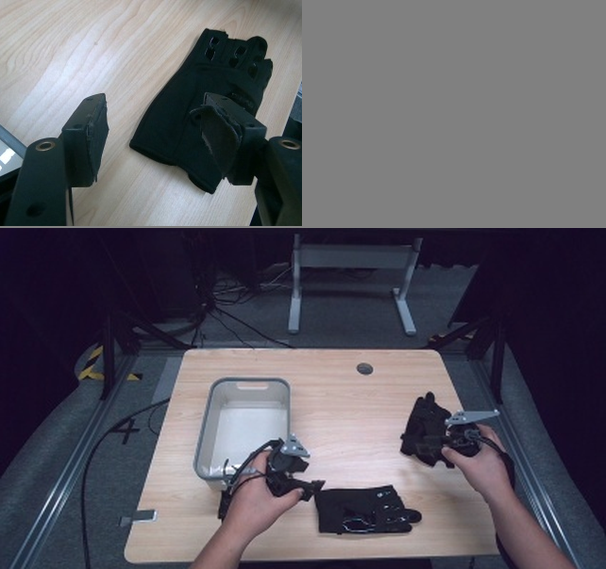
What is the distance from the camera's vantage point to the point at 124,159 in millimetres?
189

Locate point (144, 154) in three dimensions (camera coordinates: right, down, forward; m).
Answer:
(-0.006, 0.040, 0.193)

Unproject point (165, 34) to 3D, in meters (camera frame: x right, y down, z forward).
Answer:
(0.019, -0.102, 0.266)

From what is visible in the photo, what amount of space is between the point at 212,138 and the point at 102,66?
0.162m

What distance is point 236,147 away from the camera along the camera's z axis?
8.0cm

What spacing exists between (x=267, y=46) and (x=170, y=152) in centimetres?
20.0

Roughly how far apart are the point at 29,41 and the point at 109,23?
0.312 feet

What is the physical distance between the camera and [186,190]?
192 millimetres

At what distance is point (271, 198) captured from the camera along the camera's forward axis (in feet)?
0.227

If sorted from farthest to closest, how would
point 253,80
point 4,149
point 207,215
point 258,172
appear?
point 253,80 > point 207,215 > point 4,149 > point 258,172

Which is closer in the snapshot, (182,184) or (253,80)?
(182,184)

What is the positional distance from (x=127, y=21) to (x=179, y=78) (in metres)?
0.106

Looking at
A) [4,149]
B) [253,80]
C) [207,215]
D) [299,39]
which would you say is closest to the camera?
[4,149]

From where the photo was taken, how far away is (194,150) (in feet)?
0.630

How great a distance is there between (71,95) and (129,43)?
96 millimetres

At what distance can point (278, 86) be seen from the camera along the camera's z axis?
0.271 meters

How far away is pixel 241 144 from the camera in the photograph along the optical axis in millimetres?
78

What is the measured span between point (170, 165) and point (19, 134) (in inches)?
5.44

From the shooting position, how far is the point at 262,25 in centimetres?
31.5

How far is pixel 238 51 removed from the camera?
9.97 inches

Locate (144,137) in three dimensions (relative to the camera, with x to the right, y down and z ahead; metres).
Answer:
(-0.007, 0.022, 0.190)

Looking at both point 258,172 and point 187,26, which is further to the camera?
point 187,26
